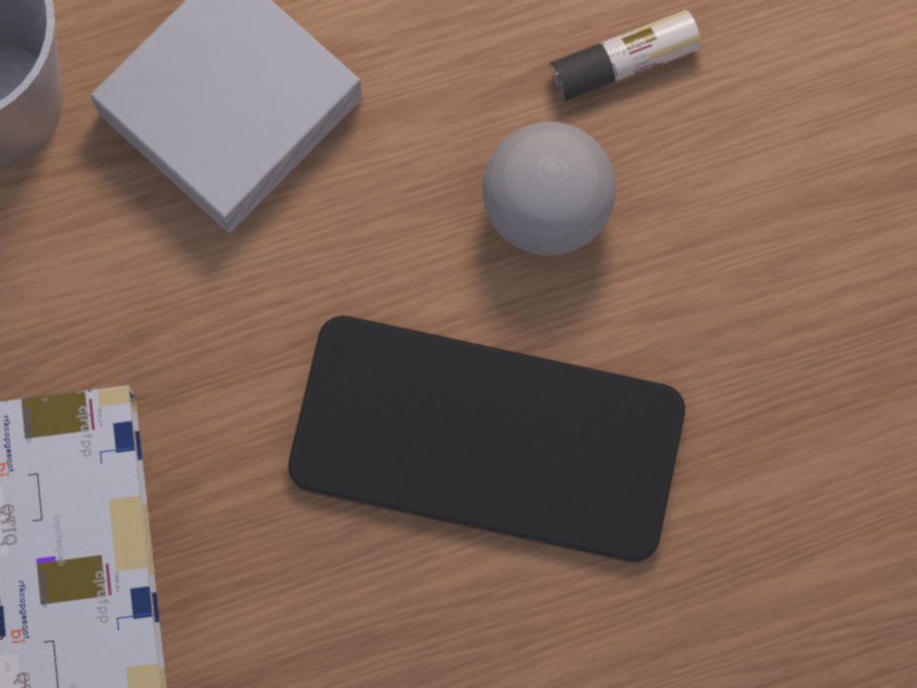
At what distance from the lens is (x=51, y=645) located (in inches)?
36.19

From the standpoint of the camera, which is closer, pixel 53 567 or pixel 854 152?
pixel 53 567

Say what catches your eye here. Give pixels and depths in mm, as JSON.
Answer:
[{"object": "battery", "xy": [625, 55], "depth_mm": 983}, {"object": "ball", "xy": [549, 188], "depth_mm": 930}]

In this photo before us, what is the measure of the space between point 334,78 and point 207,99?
55mm

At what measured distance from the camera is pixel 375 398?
0.959m

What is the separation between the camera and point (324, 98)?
967 mm

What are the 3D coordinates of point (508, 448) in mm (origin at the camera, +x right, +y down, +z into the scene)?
(21, 44, 955)

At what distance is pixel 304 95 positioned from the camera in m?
0.967

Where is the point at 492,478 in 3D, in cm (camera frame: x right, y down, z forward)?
(1.4, 5.7, 95.2)

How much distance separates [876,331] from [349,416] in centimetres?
23.0

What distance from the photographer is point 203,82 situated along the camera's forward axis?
0.968 meters

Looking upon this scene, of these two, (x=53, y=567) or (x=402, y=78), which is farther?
(x=402, y=78)

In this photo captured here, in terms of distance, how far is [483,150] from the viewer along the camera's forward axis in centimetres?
99.1

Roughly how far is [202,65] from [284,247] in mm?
86

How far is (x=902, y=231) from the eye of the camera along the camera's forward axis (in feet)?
3.233

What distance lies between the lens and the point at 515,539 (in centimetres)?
95.5

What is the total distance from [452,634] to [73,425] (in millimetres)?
180
